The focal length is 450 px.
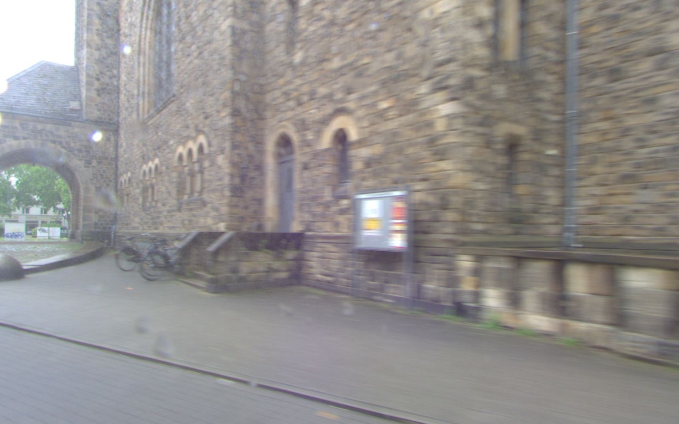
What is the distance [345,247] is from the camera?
914 cm

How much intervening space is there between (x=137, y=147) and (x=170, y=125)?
5732 millimetres

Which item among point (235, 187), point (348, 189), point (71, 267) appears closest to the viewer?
point (348, 189)

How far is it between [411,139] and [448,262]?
2.20 m

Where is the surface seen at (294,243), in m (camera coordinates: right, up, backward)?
(-1.04, -0.71, -10.32)

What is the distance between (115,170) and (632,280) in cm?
2536

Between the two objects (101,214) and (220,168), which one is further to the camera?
(101,214)

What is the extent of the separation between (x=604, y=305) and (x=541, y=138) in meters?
4.08

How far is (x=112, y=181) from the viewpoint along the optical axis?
2455cm

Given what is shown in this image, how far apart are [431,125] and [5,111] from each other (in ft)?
76.7

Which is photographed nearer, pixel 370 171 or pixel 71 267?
pixel 370 171

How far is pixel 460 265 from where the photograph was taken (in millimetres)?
6823

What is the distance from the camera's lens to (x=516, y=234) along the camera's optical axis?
312 inches

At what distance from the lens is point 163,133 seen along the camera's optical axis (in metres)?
17.1

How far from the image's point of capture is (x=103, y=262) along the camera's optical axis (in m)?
16.4

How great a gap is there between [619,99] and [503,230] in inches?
124

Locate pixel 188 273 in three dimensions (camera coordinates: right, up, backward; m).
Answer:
(-3.80, -1.49, -11.04)

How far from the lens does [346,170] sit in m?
10.2

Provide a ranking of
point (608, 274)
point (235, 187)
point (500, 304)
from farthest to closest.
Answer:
point (235, 187) > point (500, 304) > point (608, 274)

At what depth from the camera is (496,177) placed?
7649 millimetres

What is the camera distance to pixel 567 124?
8.95 metres

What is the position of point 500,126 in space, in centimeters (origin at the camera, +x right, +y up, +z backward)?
(271, 140, -774)

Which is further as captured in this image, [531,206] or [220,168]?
[220,168]
